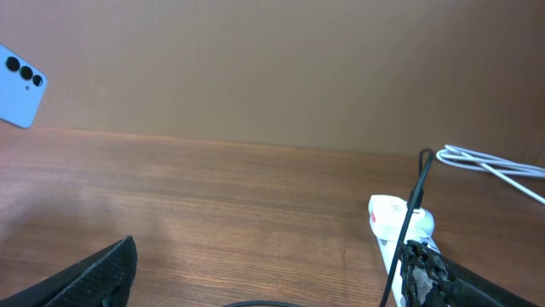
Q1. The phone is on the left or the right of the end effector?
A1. Left.

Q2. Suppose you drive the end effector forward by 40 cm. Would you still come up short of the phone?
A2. No.

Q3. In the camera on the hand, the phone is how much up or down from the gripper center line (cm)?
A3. Up by 1.9 cm.

